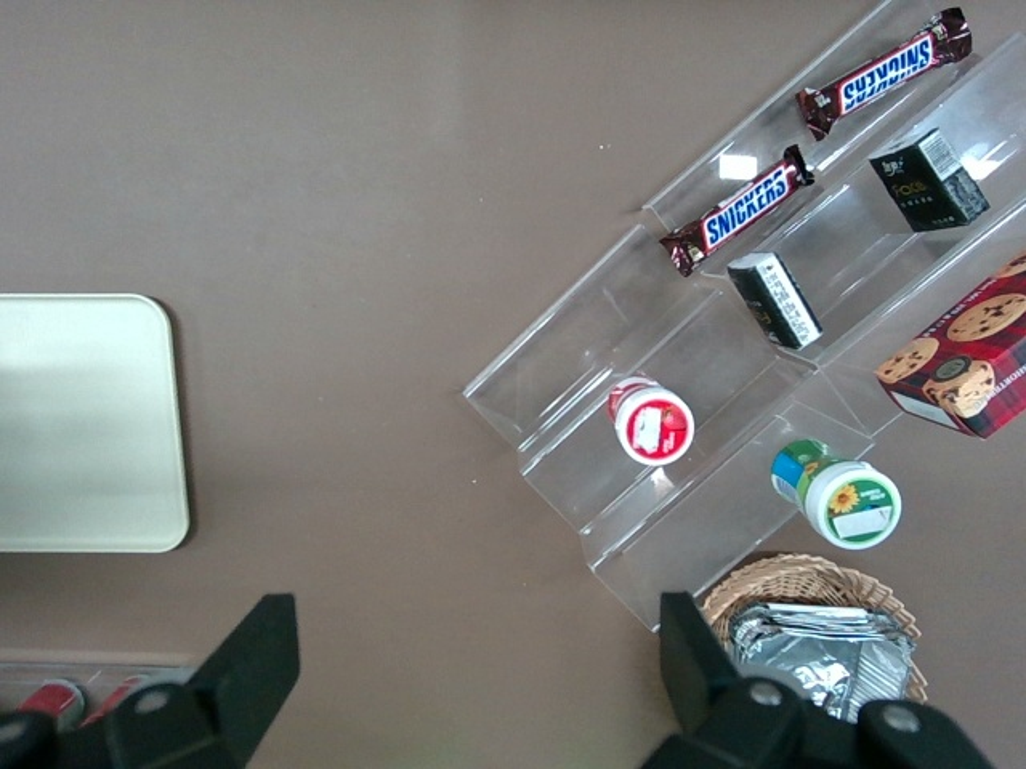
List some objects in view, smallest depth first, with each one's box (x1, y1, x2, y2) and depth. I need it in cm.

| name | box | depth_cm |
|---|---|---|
| white green bottle | [771, 439, 901, 550] | 37.3 |
| white red bottle | [608, 375, 696, 466] | 41.1 |
| chocolate bar | [728, 252, 822, 349] | 42.9 |
| chocolate bar | [660, 146, 814, 276] | 51.9 |
| clear plastic organizer | [465, 3, 1026, 626] | 58.1 |
| wicker basket | [704, 554, 927, 703] | 61.8 |

